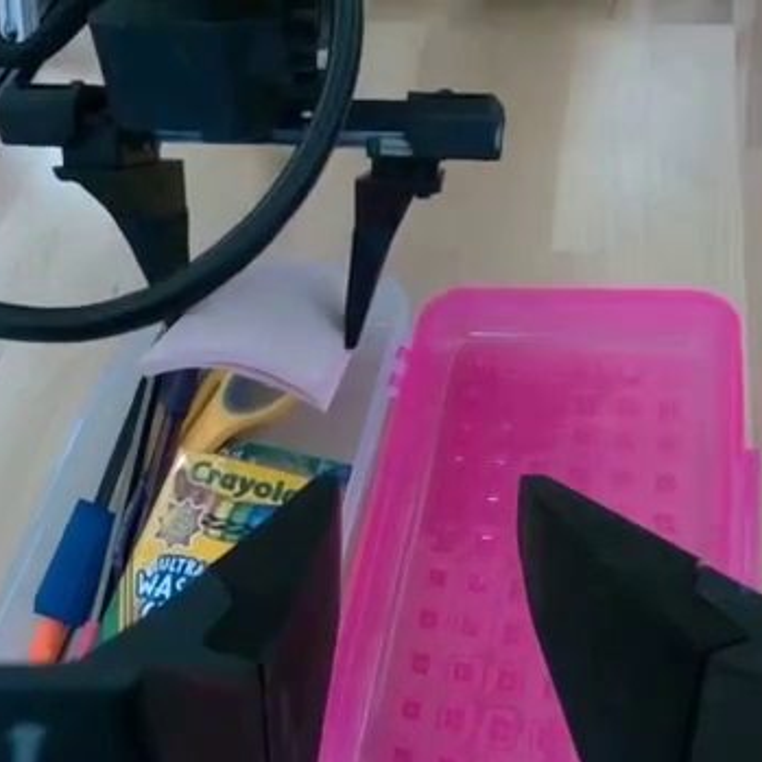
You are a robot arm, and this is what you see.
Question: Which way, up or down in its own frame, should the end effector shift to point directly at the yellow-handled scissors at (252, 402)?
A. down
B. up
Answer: A. down

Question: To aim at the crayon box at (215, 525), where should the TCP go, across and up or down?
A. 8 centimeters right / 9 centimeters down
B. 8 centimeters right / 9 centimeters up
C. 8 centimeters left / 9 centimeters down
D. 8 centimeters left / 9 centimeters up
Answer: C. 8 centimeters left / 9 centimeters down

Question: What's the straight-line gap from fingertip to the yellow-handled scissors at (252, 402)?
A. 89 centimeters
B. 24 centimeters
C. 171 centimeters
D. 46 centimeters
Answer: B. 24 centimeters

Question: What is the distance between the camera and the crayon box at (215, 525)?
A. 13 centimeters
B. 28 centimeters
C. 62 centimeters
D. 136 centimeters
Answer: B. 28 centimeters

